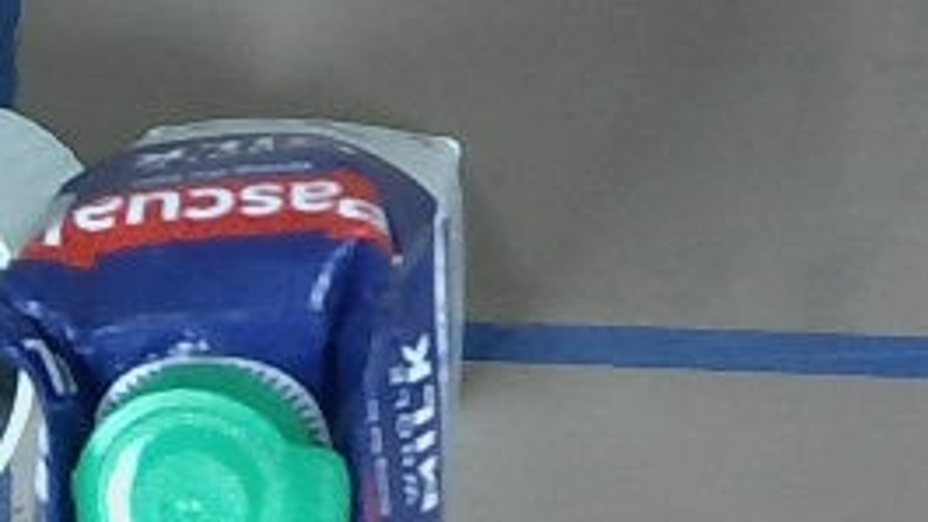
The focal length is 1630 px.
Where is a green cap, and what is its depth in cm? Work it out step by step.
Position in the image: (211, 474)
Edges: (77, 520), (335, 453)
Size in pixels = √((335 - 77)² + (520 - 453)²) = 267 px
True size ≈ 3.3 cm
Depth = focal length · true size / size in pixels = 1630 · 3.3 / 267 = 20.1 cm
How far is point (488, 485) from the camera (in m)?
0.394
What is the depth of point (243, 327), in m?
0.206
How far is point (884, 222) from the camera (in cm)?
37.8
